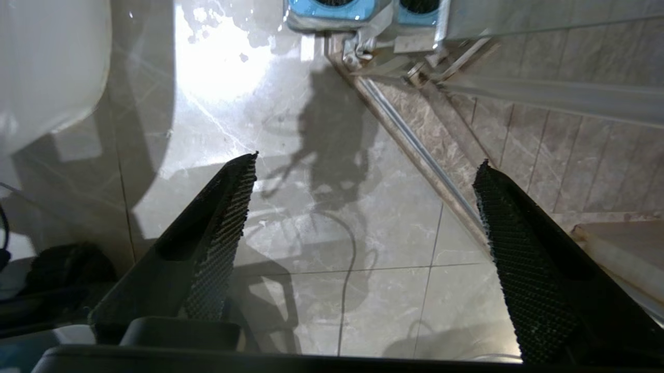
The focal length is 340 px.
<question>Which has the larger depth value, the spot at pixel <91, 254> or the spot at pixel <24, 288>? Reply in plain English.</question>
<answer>From the camera's viewpoint, the farther of the spot at pixel <91, 254> and the spot at pixel <24, 288> is the spot at pixel <91, 254>.</answer>
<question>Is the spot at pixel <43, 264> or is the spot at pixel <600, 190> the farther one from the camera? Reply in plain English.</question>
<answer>When the spot at pixel <43, 264> and the spot at pixel <600, 190> are compared by camera distance, the farther is the spot at pixel <600, 190>.</answer>
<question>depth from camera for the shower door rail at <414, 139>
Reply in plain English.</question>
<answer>Looking through the camera, the shower door rail at <414, 139> is about 0.59 meters away.</answer>
